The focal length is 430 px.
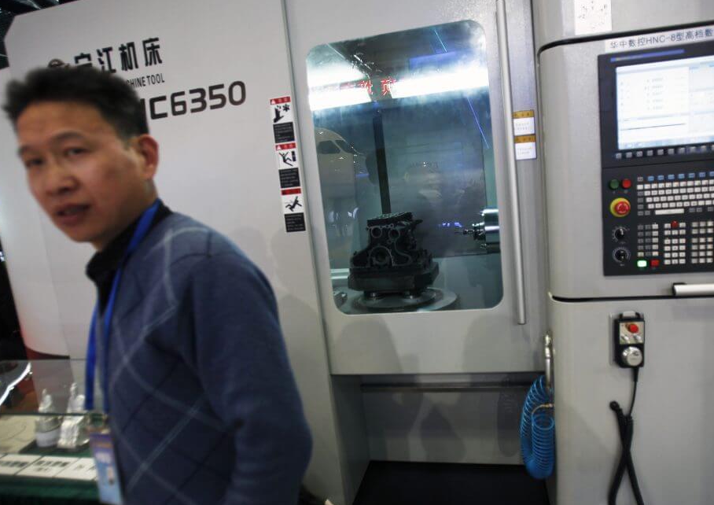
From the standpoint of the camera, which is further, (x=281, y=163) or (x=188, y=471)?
(x=281, y=163)

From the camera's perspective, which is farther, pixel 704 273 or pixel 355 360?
pixel 355 360

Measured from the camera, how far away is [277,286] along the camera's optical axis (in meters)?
1.94

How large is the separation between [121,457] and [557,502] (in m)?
1.56

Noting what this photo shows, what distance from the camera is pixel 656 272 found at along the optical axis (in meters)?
1.37

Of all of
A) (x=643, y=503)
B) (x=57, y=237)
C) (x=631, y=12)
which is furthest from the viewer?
(x=57, y=237)

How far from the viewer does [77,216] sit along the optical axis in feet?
2.69

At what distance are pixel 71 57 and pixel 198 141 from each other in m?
0.76

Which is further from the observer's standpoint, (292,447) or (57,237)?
(57,237)

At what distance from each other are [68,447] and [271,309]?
1.15m

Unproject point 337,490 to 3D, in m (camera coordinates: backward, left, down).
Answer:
(-2.08, 0.09, 1.11)

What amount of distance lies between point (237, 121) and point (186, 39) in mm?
412

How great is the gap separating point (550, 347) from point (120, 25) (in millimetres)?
2260

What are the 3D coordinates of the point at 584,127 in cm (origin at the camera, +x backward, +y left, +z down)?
(-133, -73, -40)

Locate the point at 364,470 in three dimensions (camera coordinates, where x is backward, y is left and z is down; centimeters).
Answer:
(-243, -5, 120)

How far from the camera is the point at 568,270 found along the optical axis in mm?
1426

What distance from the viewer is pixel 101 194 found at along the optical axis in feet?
2.68

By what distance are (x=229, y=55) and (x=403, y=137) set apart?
0.92 meters

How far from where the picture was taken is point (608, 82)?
4.26 feet

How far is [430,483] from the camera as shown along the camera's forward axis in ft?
7.64

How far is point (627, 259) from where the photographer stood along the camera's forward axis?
4.50ft

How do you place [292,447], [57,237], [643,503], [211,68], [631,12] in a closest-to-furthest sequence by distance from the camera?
[292,447] → [631,12] → [643,503] → [211,68] → [57,237]

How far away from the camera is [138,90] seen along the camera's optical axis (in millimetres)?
1950
